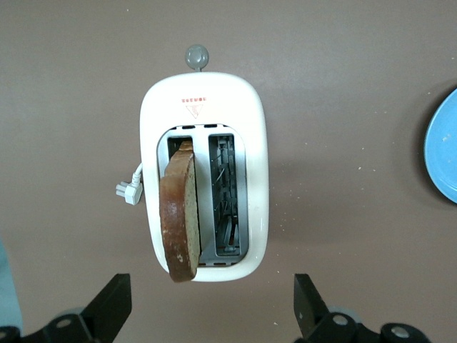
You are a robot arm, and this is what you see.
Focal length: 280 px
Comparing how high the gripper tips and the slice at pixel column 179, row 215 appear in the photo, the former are lower.
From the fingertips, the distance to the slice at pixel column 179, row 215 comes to 2.4 inches.
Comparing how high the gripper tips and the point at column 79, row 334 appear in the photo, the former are higher.
